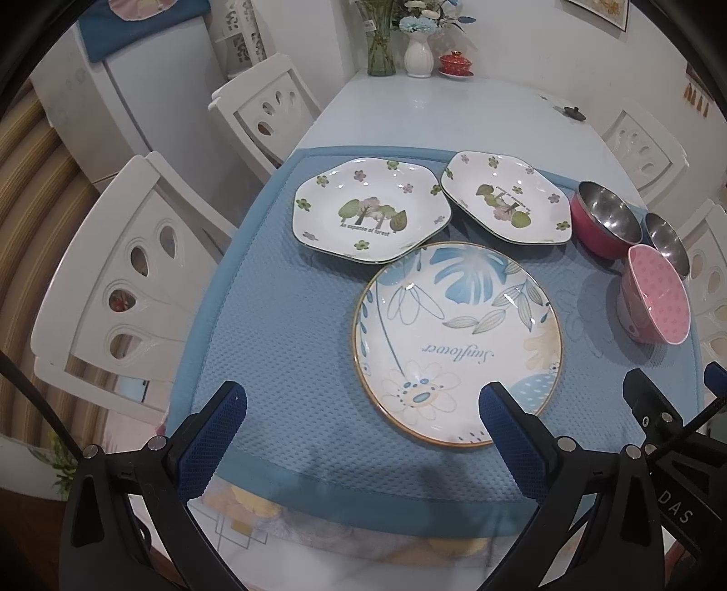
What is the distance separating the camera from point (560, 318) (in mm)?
252

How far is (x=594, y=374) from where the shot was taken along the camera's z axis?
216mm

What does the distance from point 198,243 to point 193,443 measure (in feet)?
1.396

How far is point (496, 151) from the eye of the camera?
40.9 cm

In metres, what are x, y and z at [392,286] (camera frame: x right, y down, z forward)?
(0.031, -0.017, 0.274)

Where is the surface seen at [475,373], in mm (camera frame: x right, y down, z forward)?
(104, 64, 233)

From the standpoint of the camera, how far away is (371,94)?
0.583 metres

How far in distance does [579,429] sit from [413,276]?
0.241 m

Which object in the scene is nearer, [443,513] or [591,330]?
[443,513]

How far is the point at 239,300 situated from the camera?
0.302 metres

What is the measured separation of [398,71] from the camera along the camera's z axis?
68.7 centimetres

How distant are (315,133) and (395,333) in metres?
0.457

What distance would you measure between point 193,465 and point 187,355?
259mm

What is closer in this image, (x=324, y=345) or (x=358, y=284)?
(x=324, y=345)

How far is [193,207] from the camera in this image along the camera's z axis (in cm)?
37.9

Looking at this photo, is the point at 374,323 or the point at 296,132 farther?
the point at 296,132

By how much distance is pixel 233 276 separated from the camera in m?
0.318

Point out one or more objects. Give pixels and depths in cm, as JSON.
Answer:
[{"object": "mat", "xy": [282, 346], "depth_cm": 27.1}, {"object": "round plate", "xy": [459, 341], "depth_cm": 25.0}]
